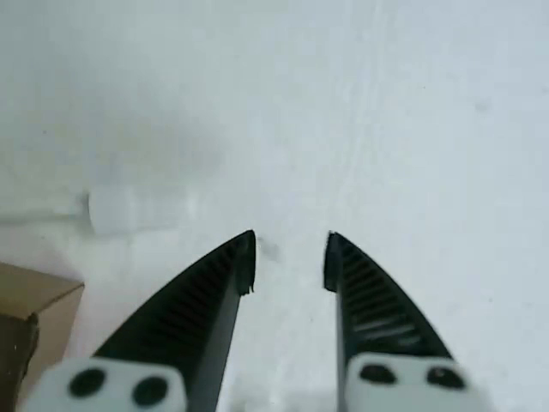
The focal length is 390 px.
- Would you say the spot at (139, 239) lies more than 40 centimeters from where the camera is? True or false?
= false
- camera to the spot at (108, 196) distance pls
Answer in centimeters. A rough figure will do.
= 20
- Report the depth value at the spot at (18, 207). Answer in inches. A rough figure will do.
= 7
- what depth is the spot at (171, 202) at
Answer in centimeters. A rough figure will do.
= 20
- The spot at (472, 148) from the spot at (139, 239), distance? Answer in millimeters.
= 200
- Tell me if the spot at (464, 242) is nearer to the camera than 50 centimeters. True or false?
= true
